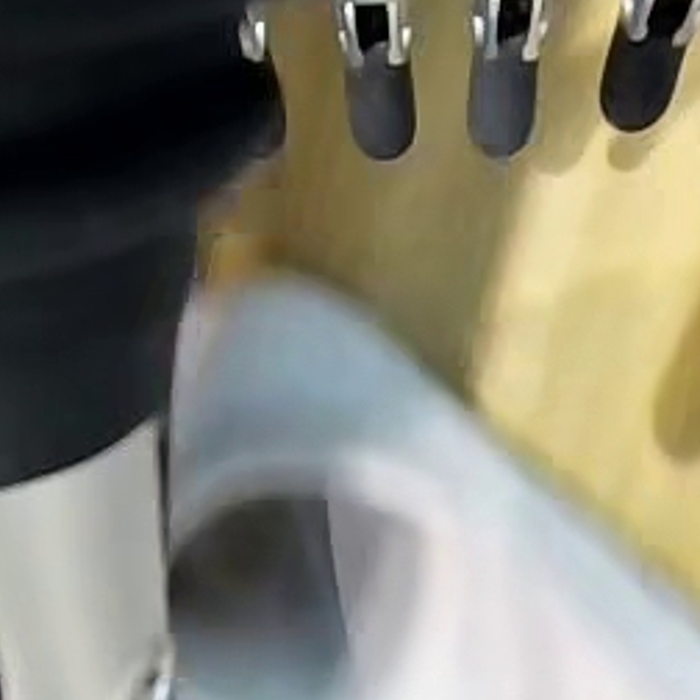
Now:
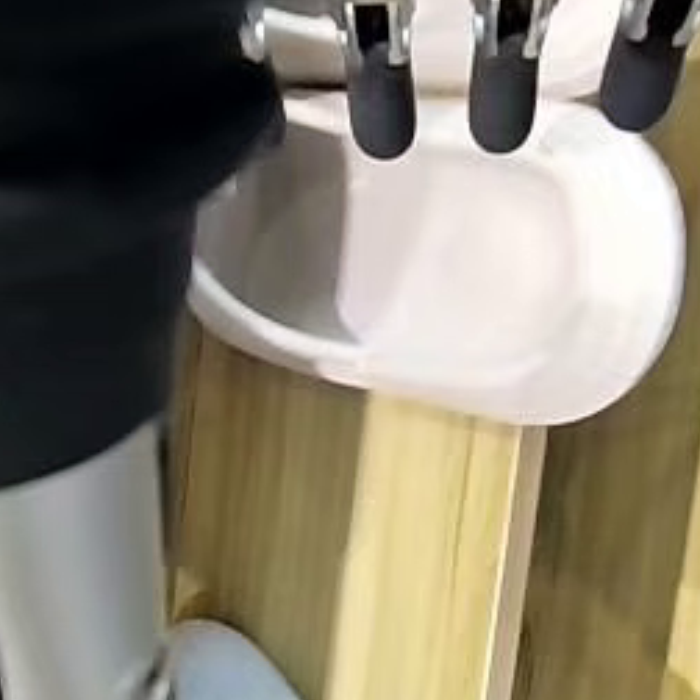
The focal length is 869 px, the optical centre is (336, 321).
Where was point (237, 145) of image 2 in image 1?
on the gripper
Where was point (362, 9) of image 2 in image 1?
on the gripper
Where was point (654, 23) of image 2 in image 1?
on the gripper
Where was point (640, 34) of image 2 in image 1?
on the gripper
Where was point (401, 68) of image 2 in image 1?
on the gripper
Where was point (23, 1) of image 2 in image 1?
on the gripper
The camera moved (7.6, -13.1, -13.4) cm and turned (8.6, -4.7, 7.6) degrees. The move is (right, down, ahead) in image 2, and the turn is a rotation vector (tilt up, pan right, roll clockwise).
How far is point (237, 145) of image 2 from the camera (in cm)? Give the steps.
Same point in image 1: it moves with the camera, so can't triangulate
Depth by eye ≈ 5.9 cm
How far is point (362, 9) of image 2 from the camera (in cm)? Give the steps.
Same point in image 1: it moves with the camera, so can't triangulate
Depth by eye ≈ 14.4 cm
